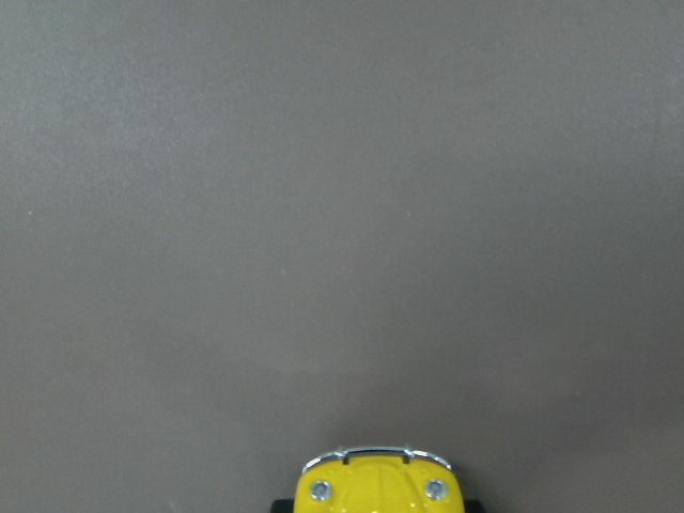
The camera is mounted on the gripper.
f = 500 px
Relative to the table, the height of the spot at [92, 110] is 0.0 in.
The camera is 6.7 in above the table.
